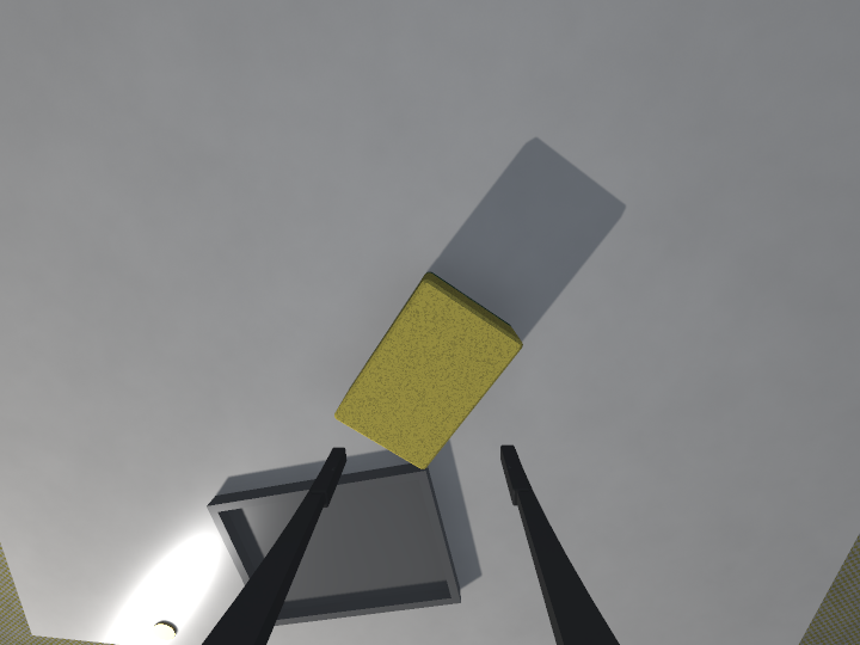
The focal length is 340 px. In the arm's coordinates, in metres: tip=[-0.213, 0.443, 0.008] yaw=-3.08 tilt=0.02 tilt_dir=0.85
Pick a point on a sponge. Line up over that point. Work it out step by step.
Sponge: pixel (428, 372)
Going straight down, the gripper lands at: (429, 382)
Offset right in the image: about -0.001 m
Offset up in the image: about 0.007 m
Image right, in the arm's axes = (cos(yaw), sin(yaw)) = (cos(-3.08), sin(-3.08)) = (-0.998, -0.062)
Image up, in the arm's axes = (-sin(yaw), cos(yaw)) = (0.062, -0.998)
Move = offset right * image right + offset up * image up = -0.001 * (-0.998, -0.062) + 0.007 * (0.062, -0.998) = (0.001, -0.007) m
Goal = tip + move = (-0.213, 0.443) + (0.001, -0.007) = (-0.212, 0.436) m
Length of the move = sqrt(0.001^2 + (-0.007)^2) = 0.007 m
Lined up to begin with (within 0.02 m)? 0.007 < 0.02, so yes
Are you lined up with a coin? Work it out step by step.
Coin: pixel (164, 631)
Going straight down, the gripper lands at: (429, 382)
Offset right in the image: about -0.281 m
Offset up in the image: about -0.290 m
Image right, in the arm's axes = (cos(yaw), sin(yaw)) = (cos(-3.08), sin(-3.08)) = (-0.998, -0.062)
Image up, in the arm's axes = (-sin(yaw), cos(yaw)) = (0.062, -0.998)
Move = offset right * image right + offset up * image up = -0.281 * (-0.998, -0.062) + (-0.290) * (0.062, -0.998) = (0.262, 0.307) m
Goal = tip + move = (-0.213, 0.443) + (0.262, 0.307) = (0.049, 0.750) m
Length of the move = sqrt(0.262^2 + 0.307^2) = 0.404 m
Lined up (within 0.02 m)? 0.404 >= 0.02, so no
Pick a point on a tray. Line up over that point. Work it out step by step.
Tray: pixel (349, 545)
Going straight down, the gripper lands at: (429, 382)
Offset right in the image: about -0.079 m
Offset up in the image: about -0.175 m
Image right, in the arm's axes = (cos(yaw), sin(yaw)) = (cos(-3.08), sin(-3.08)) = (-0.998, -0.062)
Image up, in the arm's axes = (-sin(yaw), cos(yaw)) = (0.062, -0.998)
Move = offset right * image right + offset up * image up = -0.079 * (-0.998, -0.062) + (-0.175) * (0.062, -0.998) = (0.068, 0.180) m
Goal = tip + move = (-0.213, 0.443) + (0.068, 0.180) = (-0.145, 0.623) m
Length of the move = sqrt(0.068^2 + 0.180^2) = 0.192 m
Lined up to begin with (within 0.02 m)? 0.192 >= 0.02, so no
